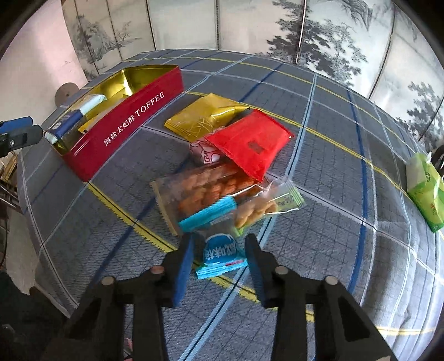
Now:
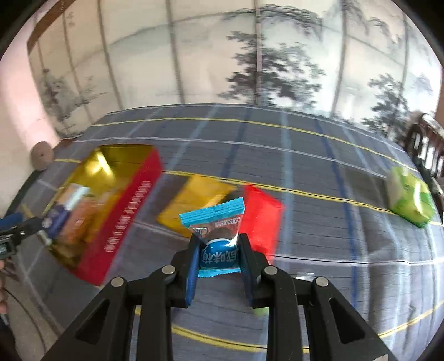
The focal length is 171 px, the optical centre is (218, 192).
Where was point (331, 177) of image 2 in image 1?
[352, 135]
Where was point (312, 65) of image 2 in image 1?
[355, 49]
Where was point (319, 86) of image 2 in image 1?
[359, 71]
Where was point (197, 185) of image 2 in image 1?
[210, 98]
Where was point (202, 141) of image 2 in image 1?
[228, 75]
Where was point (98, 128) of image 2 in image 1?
[128, 63]
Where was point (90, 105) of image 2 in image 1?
[123, 49]
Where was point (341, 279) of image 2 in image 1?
[347, 233]
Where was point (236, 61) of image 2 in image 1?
[279, 26]
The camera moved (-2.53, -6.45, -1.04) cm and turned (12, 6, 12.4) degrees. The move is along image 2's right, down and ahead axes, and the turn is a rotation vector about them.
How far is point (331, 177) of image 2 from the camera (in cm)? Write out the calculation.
In image 1: (352, 135)
Lens distortion: too large to triangulate
Depth ~ 26.0 cm
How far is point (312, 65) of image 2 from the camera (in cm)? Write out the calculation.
In image 1: (355, 49)
Lens distortion: too large to triangulate
Depth ~ 62.7 cm
